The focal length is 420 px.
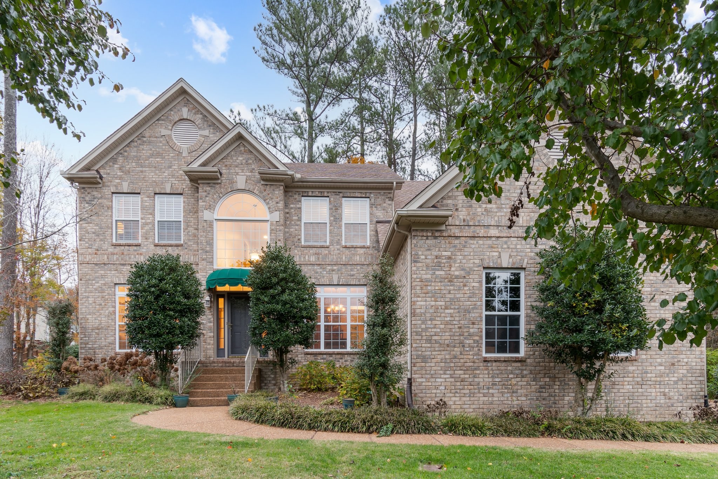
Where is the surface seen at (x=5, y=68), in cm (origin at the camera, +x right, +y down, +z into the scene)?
(-373, -180, 448)

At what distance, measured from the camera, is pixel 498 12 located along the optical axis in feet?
13.9

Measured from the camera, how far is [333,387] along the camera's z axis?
43.4ft

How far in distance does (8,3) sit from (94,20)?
4.38 ft

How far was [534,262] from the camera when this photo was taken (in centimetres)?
998

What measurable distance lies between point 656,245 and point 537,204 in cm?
136

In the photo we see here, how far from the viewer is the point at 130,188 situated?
14.8 metres

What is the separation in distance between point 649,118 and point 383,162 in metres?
21.0

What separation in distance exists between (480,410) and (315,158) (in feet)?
57.1

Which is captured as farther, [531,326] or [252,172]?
[252,172]

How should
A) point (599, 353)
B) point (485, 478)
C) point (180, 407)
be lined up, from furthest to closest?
1. point (180, 407)
2. point (599, 353)
3. point (485, 478)

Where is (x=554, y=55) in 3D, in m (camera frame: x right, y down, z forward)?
(2.17, -2.04, 4.70)

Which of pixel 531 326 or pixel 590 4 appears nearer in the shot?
pixel 590 4

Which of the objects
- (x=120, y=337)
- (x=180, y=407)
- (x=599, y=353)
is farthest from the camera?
(x=120, y=337)

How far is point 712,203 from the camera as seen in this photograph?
4430mm

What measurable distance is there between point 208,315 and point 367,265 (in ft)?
18.5

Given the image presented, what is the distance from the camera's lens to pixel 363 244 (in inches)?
601

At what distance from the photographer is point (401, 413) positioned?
28.6 feet

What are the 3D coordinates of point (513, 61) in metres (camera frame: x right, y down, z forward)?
(1.78, -2.05, 4.91)

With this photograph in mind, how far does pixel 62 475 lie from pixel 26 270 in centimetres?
1442

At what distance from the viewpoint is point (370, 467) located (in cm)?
625

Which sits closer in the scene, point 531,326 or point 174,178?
point 531,326

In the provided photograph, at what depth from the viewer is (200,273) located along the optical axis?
555 inches
